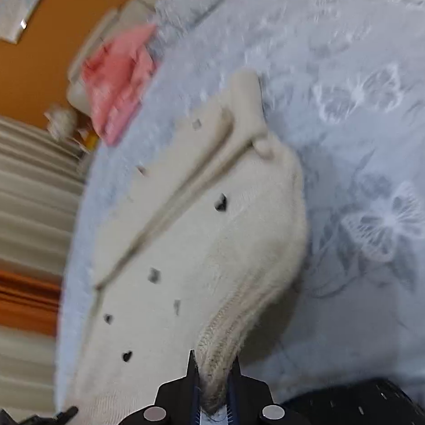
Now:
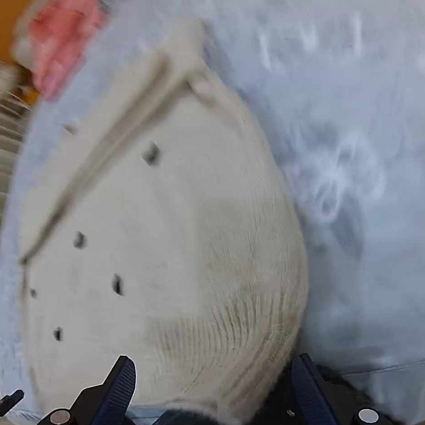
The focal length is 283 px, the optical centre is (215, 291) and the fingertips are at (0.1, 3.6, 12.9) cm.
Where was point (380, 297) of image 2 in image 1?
out of view
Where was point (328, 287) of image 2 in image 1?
[389, 315]
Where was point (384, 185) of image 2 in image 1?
out of view
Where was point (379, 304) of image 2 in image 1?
out of view
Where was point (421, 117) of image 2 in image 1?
out of view
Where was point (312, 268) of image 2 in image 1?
[375, 301]
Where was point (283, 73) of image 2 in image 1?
[336, 123]
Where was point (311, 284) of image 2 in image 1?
[375, 314]
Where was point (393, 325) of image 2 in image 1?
out of view
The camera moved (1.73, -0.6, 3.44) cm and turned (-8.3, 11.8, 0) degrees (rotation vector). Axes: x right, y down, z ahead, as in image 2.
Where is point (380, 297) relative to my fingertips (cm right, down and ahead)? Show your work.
In image 1: out of view, so can't triangulate
Depth ≈ 13.1 cm
Right of the camera ≈ 8.7 cm
Down from the camera ≈ 0.3 cm
From the fingertips = (right, down, depth) - fingertips = (8.7, 0.3, 13.1) - (0.1, 3.6, 12.9) = (8.6, -3.3, 0.2) cm
Would closing now pinch that exact spot? no
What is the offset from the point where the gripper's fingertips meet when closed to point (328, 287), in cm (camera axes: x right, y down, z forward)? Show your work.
In image 1: (389, 315)
Lens distortion: too large to triangulate
Depth ≈ 14.8 cm
Right of the camera ≈ 6.3 cm
Down from the camera ≈ -0.2 cm
From the fingertips = (right, down, depth) - fingertips = (6.3, -0.2, 14.8) - (0.1, 3.6, 12.9) = (6.2, -3.8, 1.9) cm
Would closing now pinch that exact spot? no
